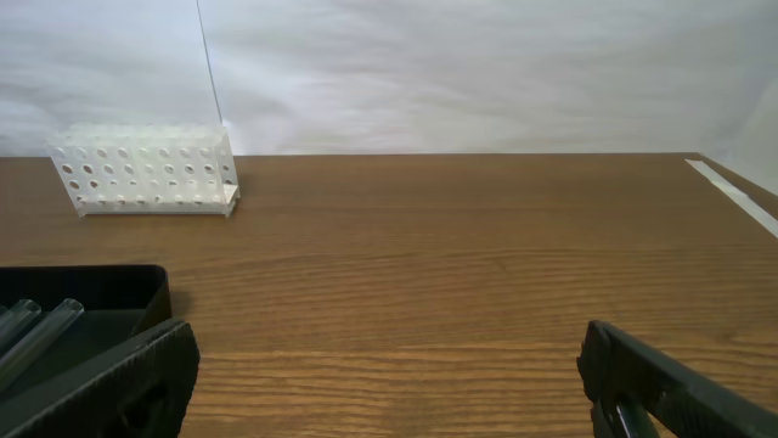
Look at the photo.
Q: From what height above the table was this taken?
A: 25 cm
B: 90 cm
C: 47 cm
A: A: 25 cm
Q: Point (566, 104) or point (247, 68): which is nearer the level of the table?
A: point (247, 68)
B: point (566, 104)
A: B: point (566, 104)
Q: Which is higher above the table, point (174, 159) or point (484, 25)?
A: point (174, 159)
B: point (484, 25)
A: B: point (484, 25)
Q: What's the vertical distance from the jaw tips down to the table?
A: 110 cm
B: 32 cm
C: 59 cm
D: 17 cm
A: D: 17 cm
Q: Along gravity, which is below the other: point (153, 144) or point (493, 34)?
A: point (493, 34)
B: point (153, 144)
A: B: point (153, 144)
